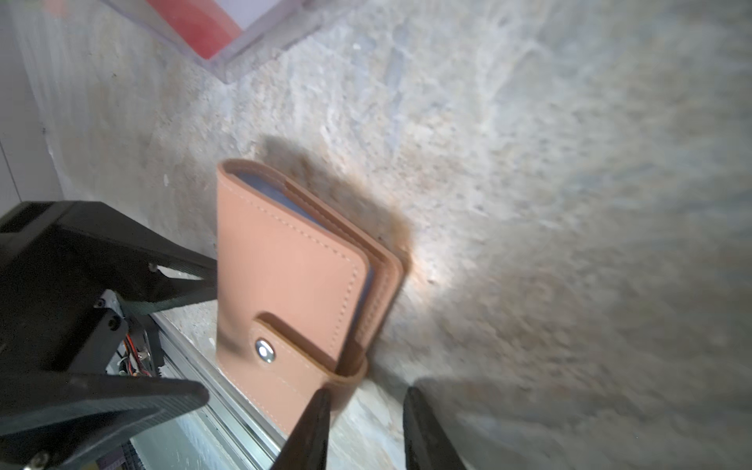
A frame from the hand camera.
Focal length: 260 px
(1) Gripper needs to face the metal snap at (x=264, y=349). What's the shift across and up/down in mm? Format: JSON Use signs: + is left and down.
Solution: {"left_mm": 41, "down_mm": -6}
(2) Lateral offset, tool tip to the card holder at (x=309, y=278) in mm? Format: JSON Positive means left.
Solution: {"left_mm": 18}
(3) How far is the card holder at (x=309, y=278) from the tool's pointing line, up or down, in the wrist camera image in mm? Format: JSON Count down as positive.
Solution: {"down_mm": -42}
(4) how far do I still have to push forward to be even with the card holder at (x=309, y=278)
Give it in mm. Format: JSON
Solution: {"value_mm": 9}
